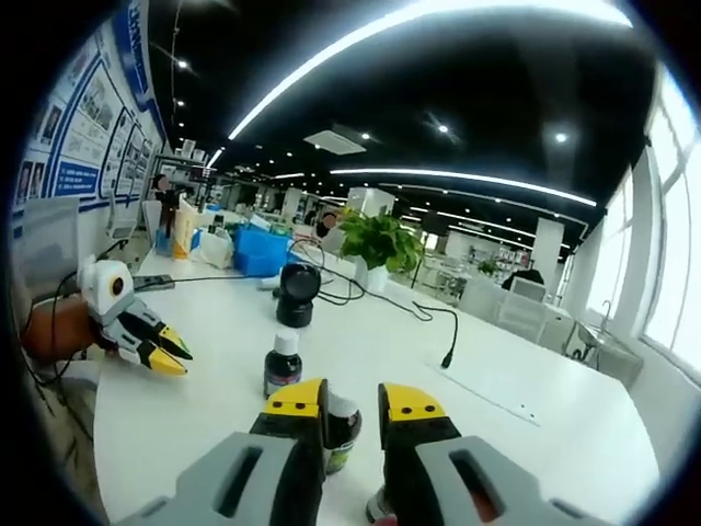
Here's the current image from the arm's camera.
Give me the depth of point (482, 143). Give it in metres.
2.69 meters
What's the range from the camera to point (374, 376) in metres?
0.37 meters
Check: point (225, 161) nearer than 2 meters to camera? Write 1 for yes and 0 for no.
0
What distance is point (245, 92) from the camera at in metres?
2.64 meters
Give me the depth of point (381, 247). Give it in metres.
0.87 meters
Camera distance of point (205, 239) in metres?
0.67 meters
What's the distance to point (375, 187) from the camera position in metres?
5.29 meters
